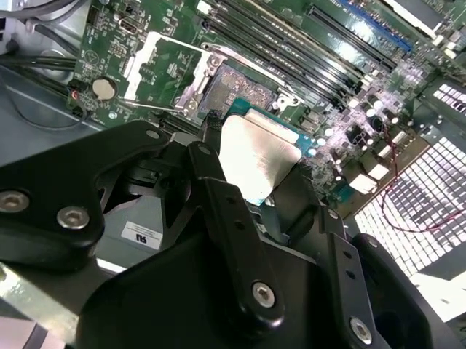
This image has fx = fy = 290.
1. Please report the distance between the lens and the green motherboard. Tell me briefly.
25.3 cm or so.
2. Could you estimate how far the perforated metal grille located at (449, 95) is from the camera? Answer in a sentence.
The depth is 23.6 cm.
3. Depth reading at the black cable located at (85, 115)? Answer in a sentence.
The black cable located at (85, 115) sits about 28.0 cm away.
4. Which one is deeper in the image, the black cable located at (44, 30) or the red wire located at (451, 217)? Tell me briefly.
the black cable
